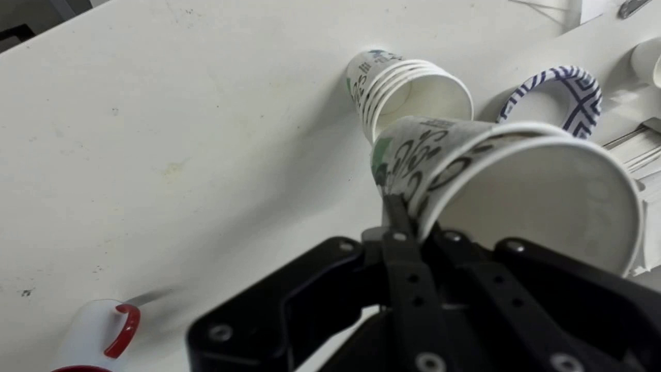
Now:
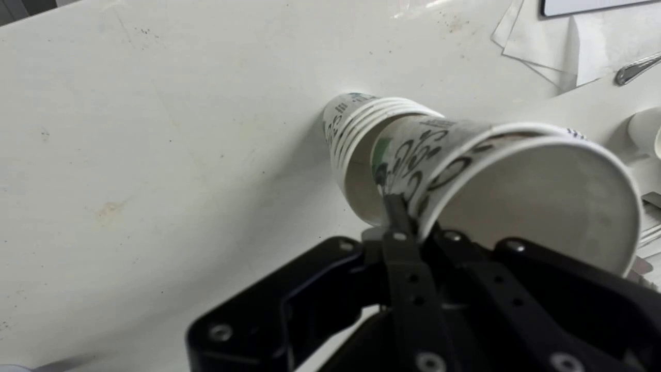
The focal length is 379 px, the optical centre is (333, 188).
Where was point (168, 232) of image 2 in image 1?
[221, 184]
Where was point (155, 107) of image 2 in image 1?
[203, 78]
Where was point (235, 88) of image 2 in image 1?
[270, 54]
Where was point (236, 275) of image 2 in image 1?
[280, 217]
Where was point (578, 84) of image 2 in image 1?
[582, 22]
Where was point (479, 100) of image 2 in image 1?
[489, 45]
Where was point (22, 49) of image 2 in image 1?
[89, 37]
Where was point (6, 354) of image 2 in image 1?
[103, 291]
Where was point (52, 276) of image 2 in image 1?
[132, 226]
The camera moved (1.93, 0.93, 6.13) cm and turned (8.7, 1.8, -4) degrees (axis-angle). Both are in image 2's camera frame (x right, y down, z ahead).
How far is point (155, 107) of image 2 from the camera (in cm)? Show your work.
Same point in image 1: (203, 78)
Lens distortion: small
Without the rotation = (203, 78) rotated by (-8.7, -1.8, 4) degrees = (200, 128)
Shift in x = 200 - 155 = 45 px
Pixels from centre = 200 - 333 = -133 px
Depth = (focal length × move right - pixels from centre × move ahead) / shift = (379 × 1.93 - (-133) × 6.13) / 45 = (731.47 - (-815.29)) / 45 = 1546.76 / 45 = 34.4 cm
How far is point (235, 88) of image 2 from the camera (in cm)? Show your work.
Same point in image 1: (270, 54)
Lens distortion: small
Without the rotation = (270, 54) rotated by (-8.7, -1.8, 4) degrees = (268, 111)
Shift in x = 268 - 235 = 33 px
Pixels from centre = 268 - 333 = -65 px
Depth = (focal length × move right - pixels from centre × move ahead) / shift = (379 × 1.93 - (-65) × 6.13) / 33 = (731.47 - (-398.45)) / 33 = 1129.92 / 33 = 34.2 cm
